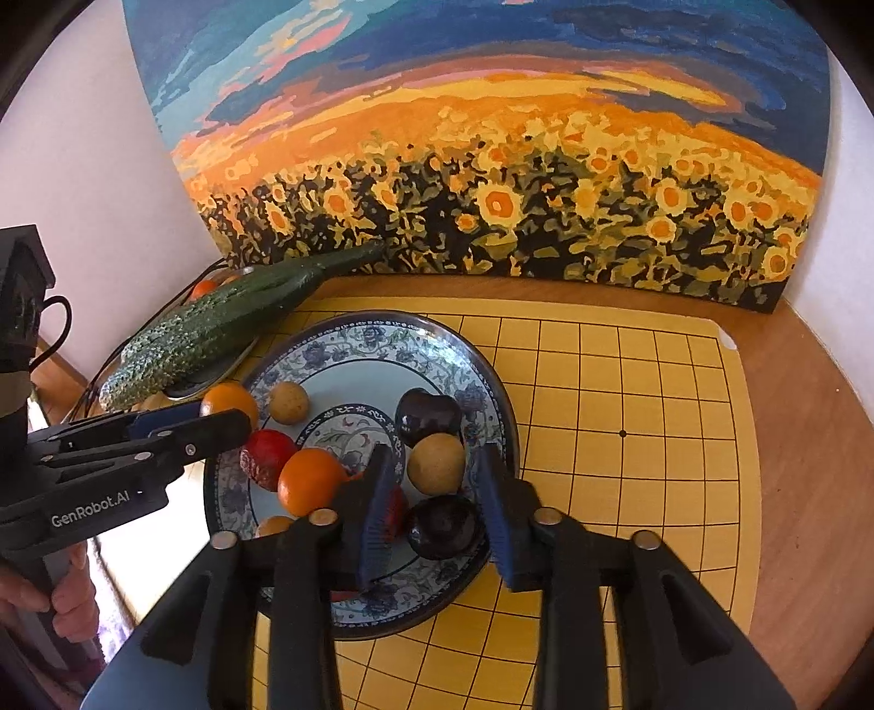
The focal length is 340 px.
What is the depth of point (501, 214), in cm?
18.6
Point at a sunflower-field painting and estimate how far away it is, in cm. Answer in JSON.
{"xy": [642, 144], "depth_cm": 12.2}
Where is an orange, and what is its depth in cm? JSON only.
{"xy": [311, 477], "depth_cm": 13.1}
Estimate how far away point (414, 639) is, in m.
0.110
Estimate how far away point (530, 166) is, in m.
0.156
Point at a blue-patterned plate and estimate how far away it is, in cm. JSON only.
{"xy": [353, 363], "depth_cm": 19.4}
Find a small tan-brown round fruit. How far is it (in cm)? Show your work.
Location: (435, 467)
Opposite edges: (435, 433), (435, 495)
Size in pixels = 495 − 433 = 62 px
True size ≈ 2.4 cm
Distance from the camera = focal length × true size / size in pixels = 340 × 2.4 / 62 = 13.2 cm
